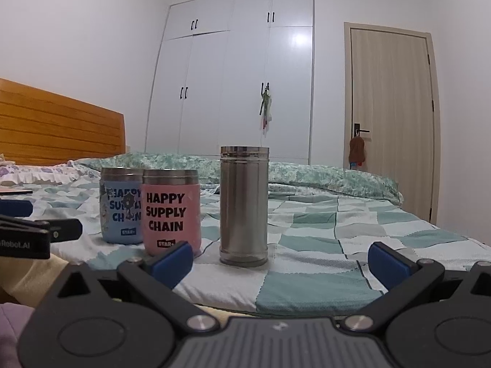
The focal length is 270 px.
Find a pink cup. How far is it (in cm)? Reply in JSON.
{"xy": [171, 212], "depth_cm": 30.2}
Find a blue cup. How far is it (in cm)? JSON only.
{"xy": [122, 207], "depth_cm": 33.1}
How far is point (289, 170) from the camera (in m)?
1.225
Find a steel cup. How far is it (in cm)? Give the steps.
Pixel: (244, 205)
Edge pixels: (219, 206), (267, 206)
Apparent size = 267 - 219 = 48 px
Actual size ≈ 6.0 cm
Distance = focal length * actual size / apparent size = 270 * 6.0 / 48 = 33.8 cm
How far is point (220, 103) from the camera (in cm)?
248.3
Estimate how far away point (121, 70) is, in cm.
206.9
